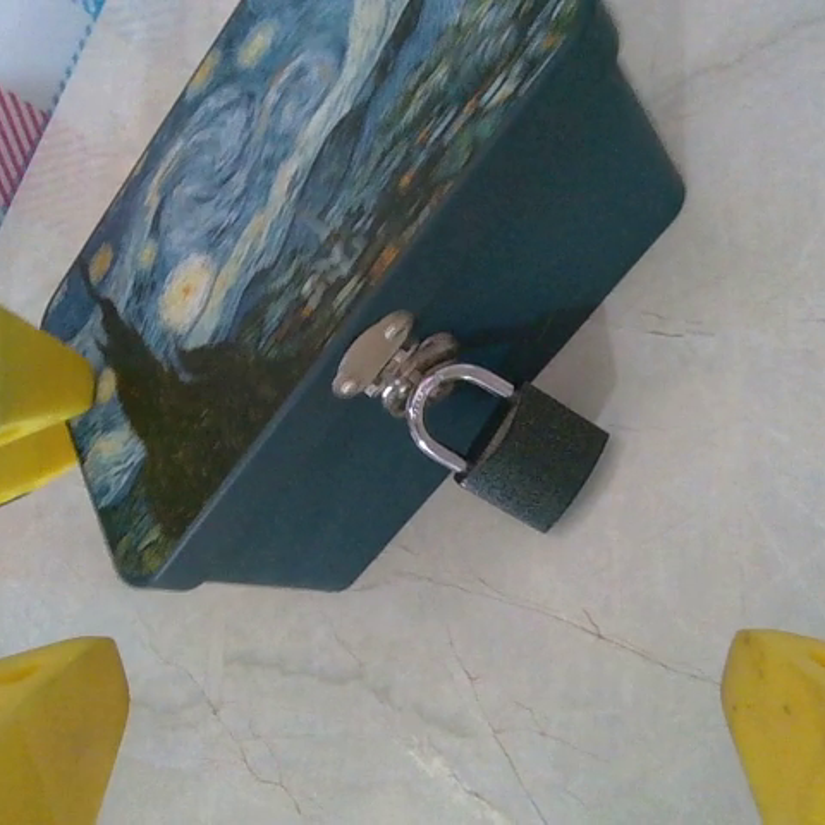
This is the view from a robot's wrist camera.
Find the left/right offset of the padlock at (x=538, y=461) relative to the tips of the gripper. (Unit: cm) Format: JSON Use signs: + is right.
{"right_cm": 2.9}
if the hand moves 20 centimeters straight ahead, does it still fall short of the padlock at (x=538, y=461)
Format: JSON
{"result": false}
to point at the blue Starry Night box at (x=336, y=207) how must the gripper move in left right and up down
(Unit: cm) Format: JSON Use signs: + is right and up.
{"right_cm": -1.9, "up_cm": 4.7}
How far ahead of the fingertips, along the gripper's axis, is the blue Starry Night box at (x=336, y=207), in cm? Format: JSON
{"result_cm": 9.0}
